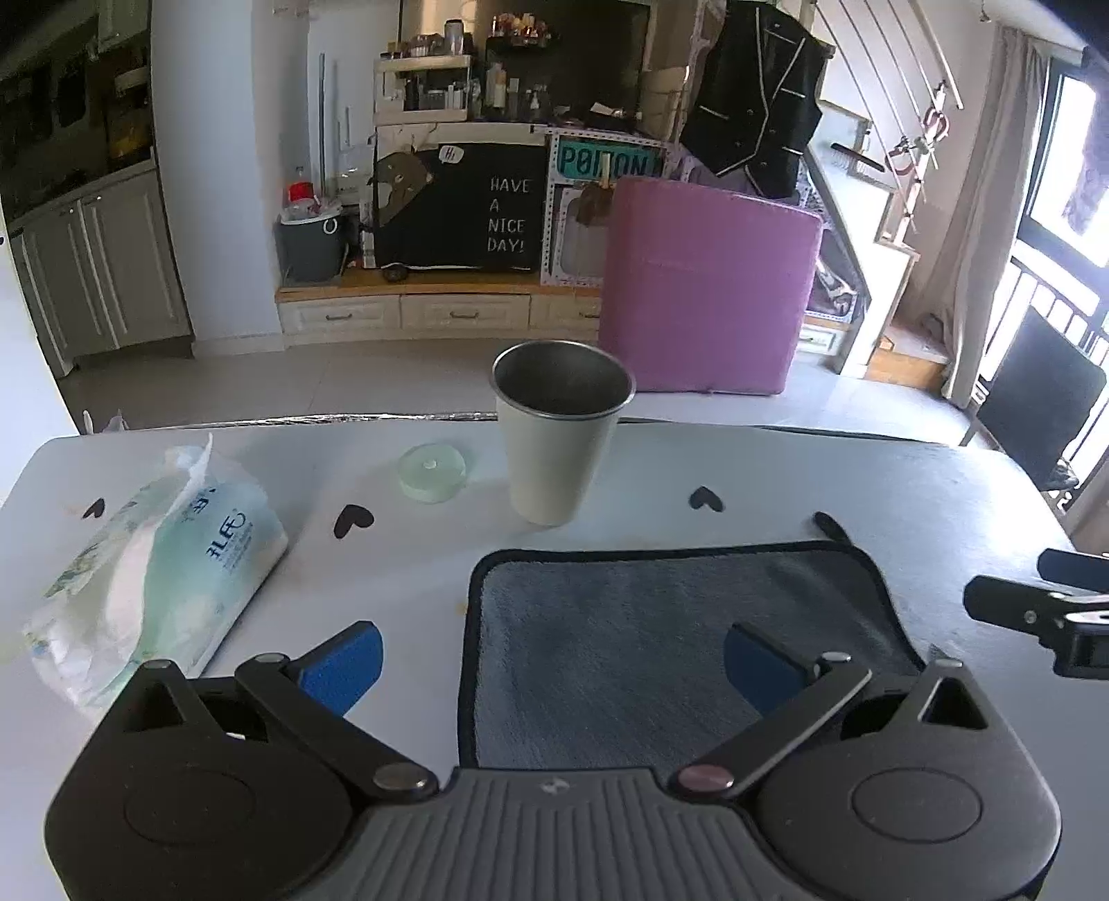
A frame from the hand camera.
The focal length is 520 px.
Prompt: Estimate the distance that separates the pale green lid at pixel (434, 472) and the grey towel at pixel (666, 624). Tell me briefly.
Response: 7.5 in or so.

Prompt: Do you know how wide the pale green lid at pixel (434, 472) is? Tell me briefly.
Response: 2.0 in wide.

Prompt: Please report the distance between the lens and the metal-lined cup at pixel (559, 430). Answer in a sentence.
Response: The depth is 11.0 in.

Prompt: I'm curious how long the metal-lined cup at pixel (559, 430) is. Tell me briefly.
Response: 4.2 in or so.

Prompt: Looking at this photo, what's the depth of the tissue pack at pixel (160, 569)? Tell me briefly.
Response: Maybe 8.5 in.

Prompt: closer one? the pale green lid at pixel (434, 472) / the grey towel at pixel (666, 624)
Answer in a sentence.
Response: The grey towel is closest.

